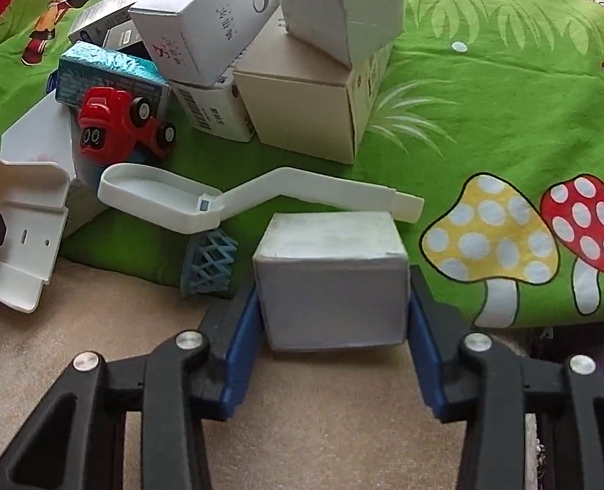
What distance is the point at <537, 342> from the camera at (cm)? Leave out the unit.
14
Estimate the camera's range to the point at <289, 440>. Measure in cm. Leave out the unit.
9
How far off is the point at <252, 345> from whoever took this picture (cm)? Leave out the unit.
10
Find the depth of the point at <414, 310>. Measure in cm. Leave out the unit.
10
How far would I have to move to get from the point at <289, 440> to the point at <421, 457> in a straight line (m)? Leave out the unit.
0.04
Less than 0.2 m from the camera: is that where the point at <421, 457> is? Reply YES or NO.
YES.
